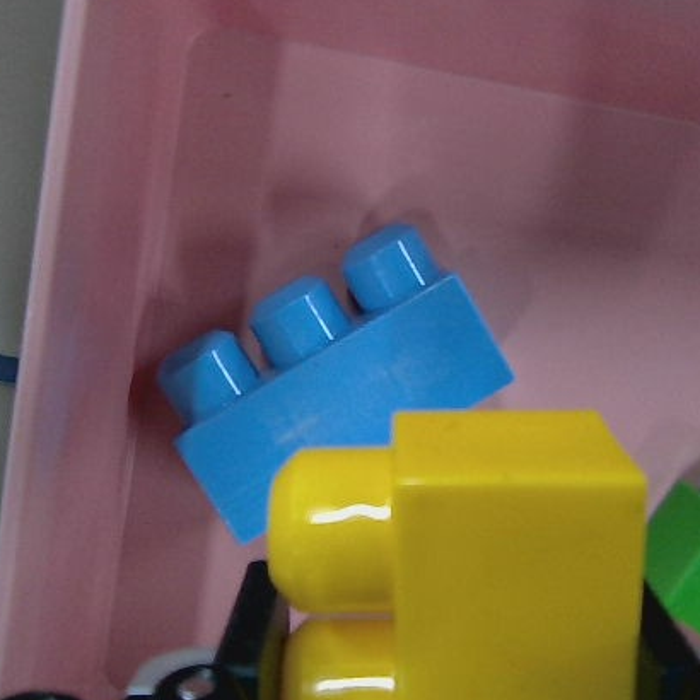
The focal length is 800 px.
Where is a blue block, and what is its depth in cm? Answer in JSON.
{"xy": [420, 349], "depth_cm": 23.4}
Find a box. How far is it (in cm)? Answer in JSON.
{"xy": [663, 161], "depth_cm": 27.3}
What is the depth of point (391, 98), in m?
0.255
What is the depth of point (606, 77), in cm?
23.3
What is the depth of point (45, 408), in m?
0.166
